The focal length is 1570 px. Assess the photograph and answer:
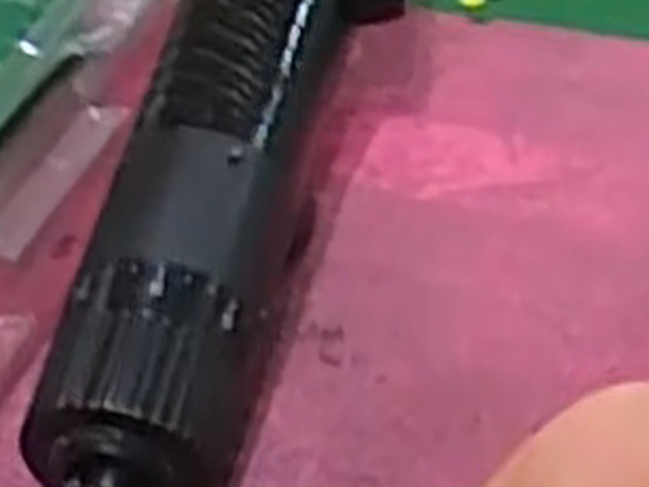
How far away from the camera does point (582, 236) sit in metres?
0.310

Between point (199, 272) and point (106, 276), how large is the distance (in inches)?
0.61

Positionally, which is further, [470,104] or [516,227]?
[470,104]

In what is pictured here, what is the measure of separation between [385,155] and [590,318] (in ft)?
0.230

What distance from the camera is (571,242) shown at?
0.307 metres

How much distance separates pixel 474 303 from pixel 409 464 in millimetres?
43

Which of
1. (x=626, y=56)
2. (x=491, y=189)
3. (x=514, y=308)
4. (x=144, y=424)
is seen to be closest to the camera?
(x=144, y=424)

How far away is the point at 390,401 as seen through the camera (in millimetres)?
279

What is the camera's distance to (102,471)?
254 millimetres

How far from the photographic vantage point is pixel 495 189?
1.063ft

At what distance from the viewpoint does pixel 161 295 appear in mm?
260

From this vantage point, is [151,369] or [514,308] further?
[514,308]

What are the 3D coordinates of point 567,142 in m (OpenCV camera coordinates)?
(0.052, -0.022, 0.335)

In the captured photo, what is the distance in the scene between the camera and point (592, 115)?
1.136 ft

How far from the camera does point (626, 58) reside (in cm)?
36.0

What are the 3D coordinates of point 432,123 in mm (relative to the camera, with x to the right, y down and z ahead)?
(24, -26, 347)

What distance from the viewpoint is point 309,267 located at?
30.6cm

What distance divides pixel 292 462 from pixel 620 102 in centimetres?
12.8

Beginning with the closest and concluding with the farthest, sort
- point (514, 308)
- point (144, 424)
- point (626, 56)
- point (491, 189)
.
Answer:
point (144, 424) → point (514, 308) → point (491, 189) → point (626, 56)

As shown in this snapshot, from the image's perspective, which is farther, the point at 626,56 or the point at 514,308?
the point at 626,56

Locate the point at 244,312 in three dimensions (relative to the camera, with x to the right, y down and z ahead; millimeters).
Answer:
(-14, 12, 270)

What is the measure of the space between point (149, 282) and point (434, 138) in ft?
0.324

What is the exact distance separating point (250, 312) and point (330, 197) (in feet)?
0.202
